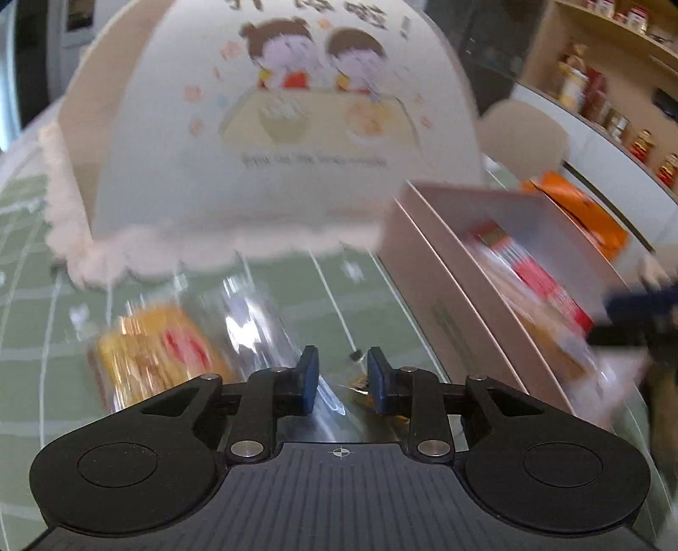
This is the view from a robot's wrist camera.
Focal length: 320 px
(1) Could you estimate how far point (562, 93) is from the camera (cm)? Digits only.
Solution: 88.0
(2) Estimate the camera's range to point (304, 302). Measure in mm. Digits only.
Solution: 204
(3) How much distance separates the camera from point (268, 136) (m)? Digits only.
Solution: 0.217
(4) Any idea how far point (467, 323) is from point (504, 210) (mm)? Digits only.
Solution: 160
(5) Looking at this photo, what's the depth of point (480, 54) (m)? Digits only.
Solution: 1.136
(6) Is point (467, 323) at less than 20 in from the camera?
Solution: Yep.
